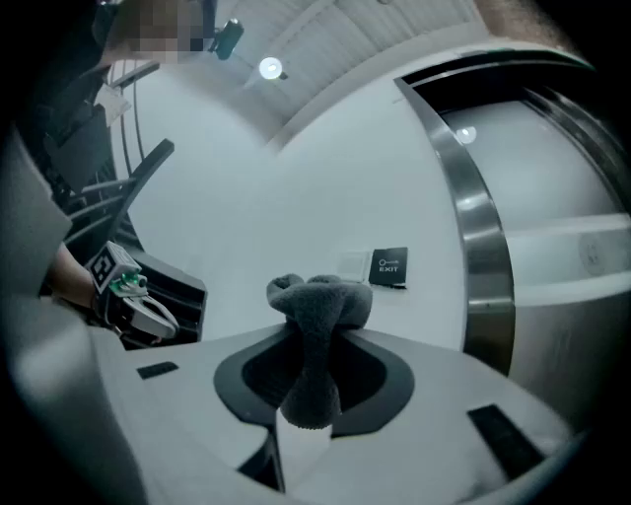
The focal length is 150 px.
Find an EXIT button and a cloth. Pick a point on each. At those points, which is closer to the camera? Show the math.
EXIT button: pixel (388, 266), depth ≈ 29.9 cm
Cloth: pixel (318, 325), depth ≈ 8.6 cm
Comparison: 8.6 < 29.9
Closer to the camera: cloth
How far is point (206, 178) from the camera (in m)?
2.19
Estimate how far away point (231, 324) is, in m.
0.70
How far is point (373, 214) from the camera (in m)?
0.41
